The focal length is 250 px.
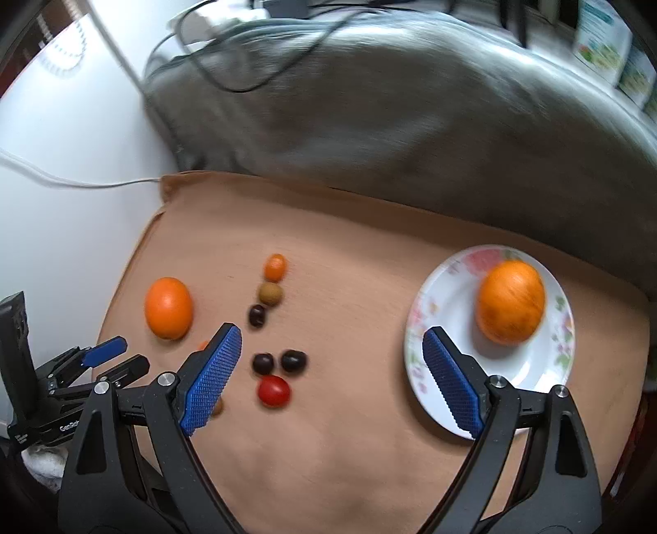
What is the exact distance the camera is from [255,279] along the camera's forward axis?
28.0 centimetres

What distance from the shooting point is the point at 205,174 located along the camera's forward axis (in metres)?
0.341

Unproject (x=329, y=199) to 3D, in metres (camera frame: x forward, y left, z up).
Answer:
(0.299, 0.001, 0.072)

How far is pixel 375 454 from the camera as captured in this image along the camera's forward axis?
181 mm

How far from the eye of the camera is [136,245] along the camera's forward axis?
0.337 meters

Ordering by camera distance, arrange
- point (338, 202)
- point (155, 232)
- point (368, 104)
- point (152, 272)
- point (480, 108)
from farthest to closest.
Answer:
point (155, 232), point (152, 272), point (338, 202), point (368, 104), point (480, 108)

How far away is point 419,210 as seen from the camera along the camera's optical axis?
260 mm

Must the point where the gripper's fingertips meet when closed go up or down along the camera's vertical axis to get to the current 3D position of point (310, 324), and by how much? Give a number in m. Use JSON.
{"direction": "down", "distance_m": 0.028}

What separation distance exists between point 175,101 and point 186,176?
0.131 meters

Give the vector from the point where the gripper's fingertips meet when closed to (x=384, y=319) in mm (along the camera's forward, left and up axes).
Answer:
(105, -51, -20)

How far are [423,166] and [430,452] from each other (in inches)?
10.10

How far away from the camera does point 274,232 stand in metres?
0.299

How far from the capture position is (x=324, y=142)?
0.217 metres

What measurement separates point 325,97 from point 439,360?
19.9 cm

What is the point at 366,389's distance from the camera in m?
0.211

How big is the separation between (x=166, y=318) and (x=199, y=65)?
285 mm

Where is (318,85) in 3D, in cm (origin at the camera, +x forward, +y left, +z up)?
(16.9, 0.9, 14.0)

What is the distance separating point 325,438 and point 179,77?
16.84 inches

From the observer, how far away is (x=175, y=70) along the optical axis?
0.205m

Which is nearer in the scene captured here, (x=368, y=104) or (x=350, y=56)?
(x=350, y=56)

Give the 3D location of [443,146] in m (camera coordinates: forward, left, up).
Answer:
(0.164, -0.086, 0.086)

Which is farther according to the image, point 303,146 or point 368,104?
point 303,146

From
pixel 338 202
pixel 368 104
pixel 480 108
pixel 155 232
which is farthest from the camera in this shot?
pixel 155 232

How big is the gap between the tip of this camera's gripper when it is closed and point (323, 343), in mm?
117

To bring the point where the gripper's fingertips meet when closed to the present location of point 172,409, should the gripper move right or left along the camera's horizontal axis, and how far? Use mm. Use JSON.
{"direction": "left", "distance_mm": 47}

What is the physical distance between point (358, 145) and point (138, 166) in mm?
346
